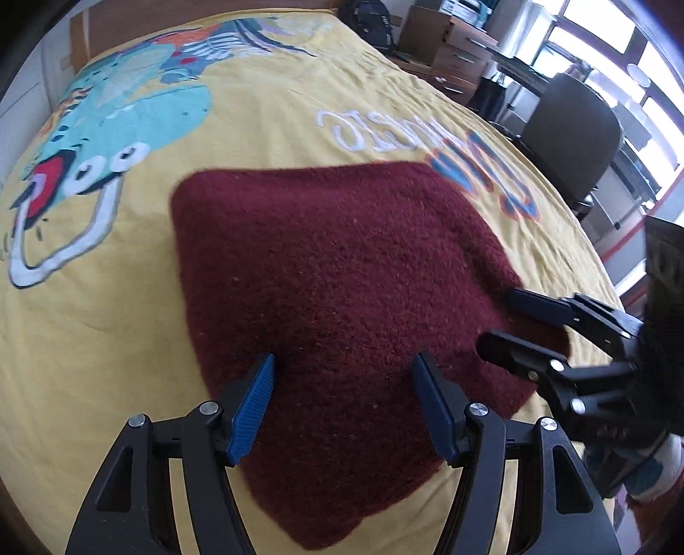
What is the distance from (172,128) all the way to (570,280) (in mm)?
630

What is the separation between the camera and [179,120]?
287mm

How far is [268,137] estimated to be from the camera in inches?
11.34

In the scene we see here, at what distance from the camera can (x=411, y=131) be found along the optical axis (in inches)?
14.44

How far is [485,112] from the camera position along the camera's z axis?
121.2cm

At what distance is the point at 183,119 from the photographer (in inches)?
11.40

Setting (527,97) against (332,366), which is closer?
(332,366)

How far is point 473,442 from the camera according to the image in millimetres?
61

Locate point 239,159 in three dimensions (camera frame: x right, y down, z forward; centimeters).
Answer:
(-11.9, -14.5, 25.8)

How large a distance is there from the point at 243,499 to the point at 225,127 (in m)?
0.41

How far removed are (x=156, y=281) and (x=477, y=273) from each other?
0.23 metres

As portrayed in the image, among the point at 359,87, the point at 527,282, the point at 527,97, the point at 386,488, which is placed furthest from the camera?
the point at 527,97

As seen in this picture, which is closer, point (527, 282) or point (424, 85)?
point (527, 282)

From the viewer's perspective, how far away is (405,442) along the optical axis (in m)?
0.11

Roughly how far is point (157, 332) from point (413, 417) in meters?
0.17

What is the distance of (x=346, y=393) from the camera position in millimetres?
114

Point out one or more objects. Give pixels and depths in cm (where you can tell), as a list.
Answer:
- folded dark-red knitted garment [342, 290]
- yellow dinosaur-print bedspread [265, 128]: 29.7 cm

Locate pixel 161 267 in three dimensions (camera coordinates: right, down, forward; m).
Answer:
(-0.143, -0.015, 0.170)
